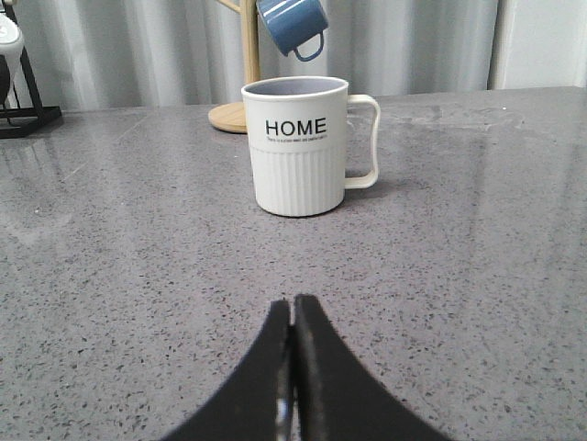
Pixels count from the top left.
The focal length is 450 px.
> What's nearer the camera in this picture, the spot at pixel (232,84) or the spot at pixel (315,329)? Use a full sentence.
Between the spot at pixel (232,84) and the spot at pixel (315,329), the one closer to the camera is the spot at pixel (315,329).
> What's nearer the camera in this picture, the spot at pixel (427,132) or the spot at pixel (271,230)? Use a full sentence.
Between the spot at pixel (427,132) and the spot at pixel (271,230), the one closer to the camera is the spot at pixel (271,230).
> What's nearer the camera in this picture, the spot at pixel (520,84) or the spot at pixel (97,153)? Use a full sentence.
Between the spot at pixel (520,84) and the spot at pixel (97,153), the one closer to the camera is the spot at pixel (97,153).
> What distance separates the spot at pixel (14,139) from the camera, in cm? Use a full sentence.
Measured from the camera, the spot at pixel (14,139) is 61 centimeters away.
